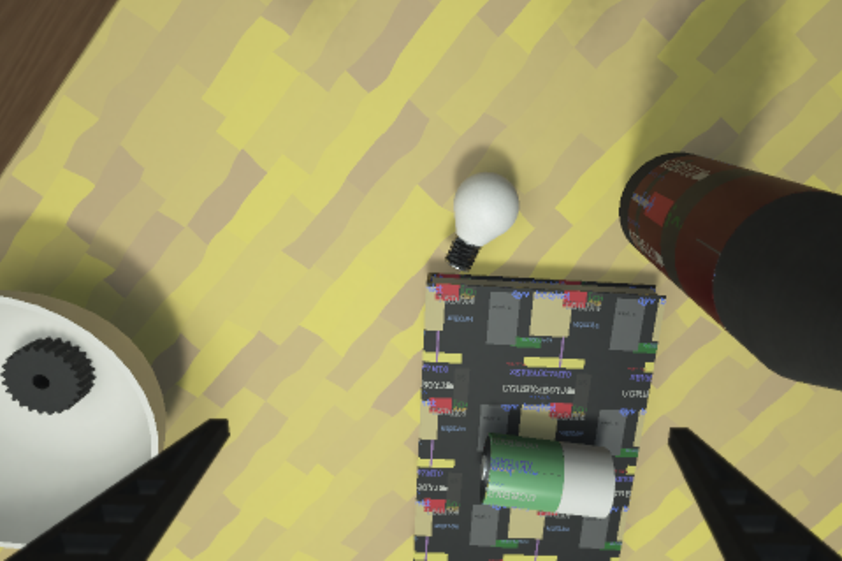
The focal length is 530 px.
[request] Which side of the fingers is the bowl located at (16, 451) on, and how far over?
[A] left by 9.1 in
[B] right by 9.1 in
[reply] [A]
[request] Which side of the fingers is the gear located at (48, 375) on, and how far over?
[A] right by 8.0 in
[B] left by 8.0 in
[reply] [B]
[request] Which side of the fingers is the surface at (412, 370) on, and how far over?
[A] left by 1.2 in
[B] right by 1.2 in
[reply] [A]
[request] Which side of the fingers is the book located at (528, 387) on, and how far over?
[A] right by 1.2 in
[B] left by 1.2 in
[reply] [A]
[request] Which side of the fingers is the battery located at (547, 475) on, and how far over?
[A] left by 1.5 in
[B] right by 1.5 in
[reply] [B]
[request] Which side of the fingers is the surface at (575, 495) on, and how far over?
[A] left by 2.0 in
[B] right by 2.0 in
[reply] [B]
